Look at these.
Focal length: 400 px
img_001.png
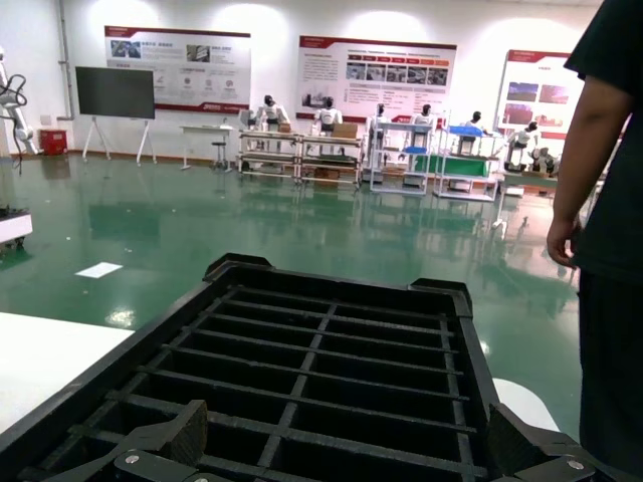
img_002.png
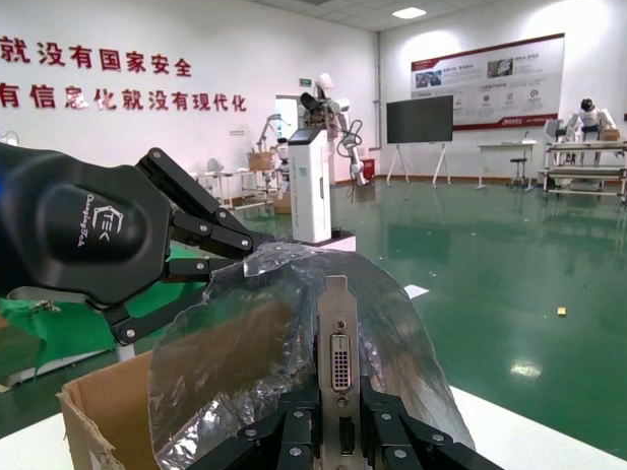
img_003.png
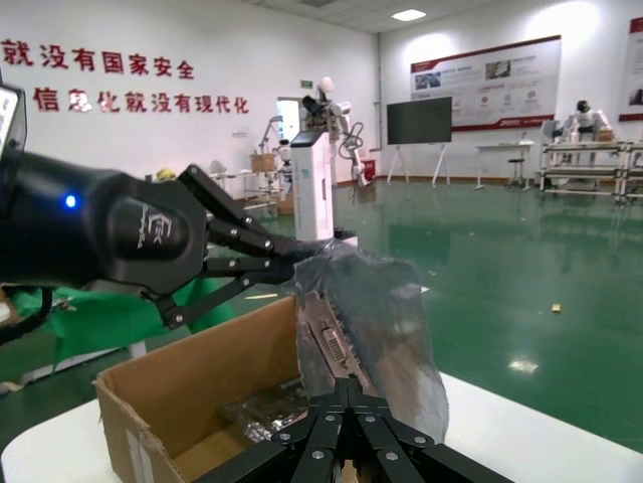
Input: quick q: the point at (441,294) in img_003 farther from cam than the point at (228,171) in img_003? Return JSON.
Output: {"estimate": false}
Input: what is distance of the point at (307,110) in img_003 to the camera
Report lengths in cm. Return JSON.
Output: {"estimate_cm": 346}
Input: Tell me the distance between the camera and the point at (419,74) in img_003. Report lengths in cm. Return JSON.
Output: {"estimate_cm": 673}
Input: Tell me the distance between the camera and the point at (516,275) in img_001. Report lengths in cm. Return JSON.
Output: {"estimate_cm": 311}
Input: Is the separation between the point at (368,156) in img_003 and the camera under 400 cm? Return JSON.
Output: {"estimate": false}
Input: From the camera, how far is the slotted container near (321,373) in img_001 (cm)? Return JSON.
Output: {"estimate_cm": 40}
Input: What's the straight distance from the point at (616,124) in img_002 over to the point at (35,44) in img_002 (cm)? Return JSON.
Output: {"estimate_cm": 732}
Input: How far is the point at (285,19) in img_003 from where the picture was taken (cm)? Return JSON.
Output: {"estimate_cm": 611}
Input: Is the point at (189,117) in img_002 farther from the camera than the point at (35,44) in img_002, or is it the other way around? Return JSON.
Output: {"estimate": "point at (189,117) in img_002"}
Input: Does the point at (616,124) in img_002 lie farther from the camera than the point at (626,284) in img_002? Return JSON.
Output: {"estimate": true}
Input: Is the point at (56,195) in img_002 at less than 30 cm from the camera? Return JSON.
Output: {"estimate": true}
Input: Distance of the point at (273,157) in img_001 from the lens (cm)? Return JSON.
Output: {"estimate_cm": 605}
